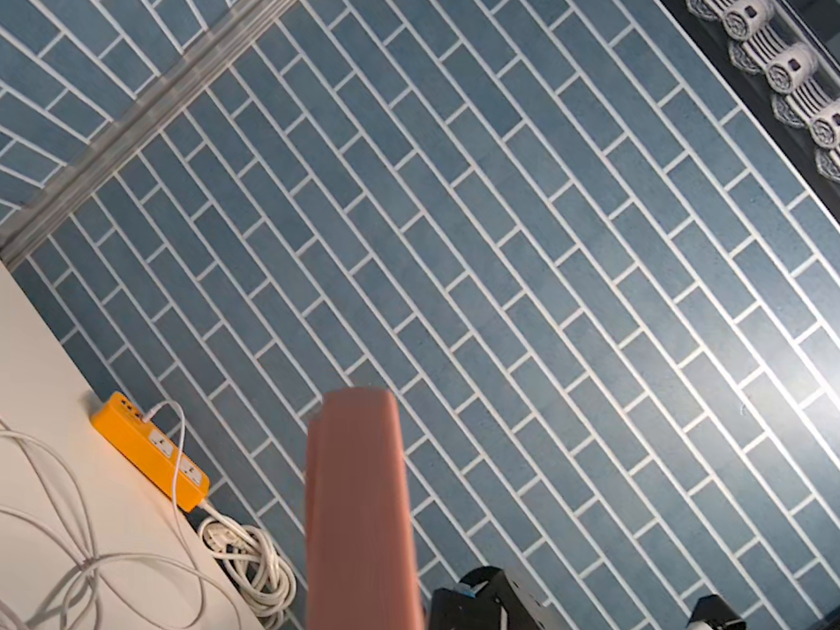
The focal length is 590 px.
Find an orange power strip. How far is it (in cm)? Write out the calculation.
Location: (140, 441)
Edge pixels: (104, 405), (203, 499)
Size in pixels = √((203 - 104)² + (499 - 405)²) = 137 px
Real size ≈ 15.6 cm
Distance from the camera = focal length × real size / size in pixels = 590 × 15.6 / 137 = 67.2 cm
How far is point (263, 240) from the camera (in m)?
0.770
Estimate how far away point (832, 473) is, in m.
0.716
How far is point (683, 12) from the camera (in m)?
0.711
